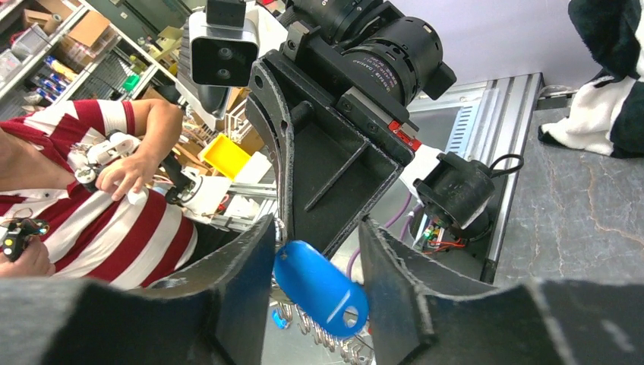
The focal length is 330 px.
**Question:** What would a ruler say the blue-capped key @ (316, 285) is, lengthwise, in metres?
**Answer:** ~0.046 meters

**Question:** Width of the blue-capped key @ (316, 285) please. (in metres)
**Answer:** ~0.021 meters

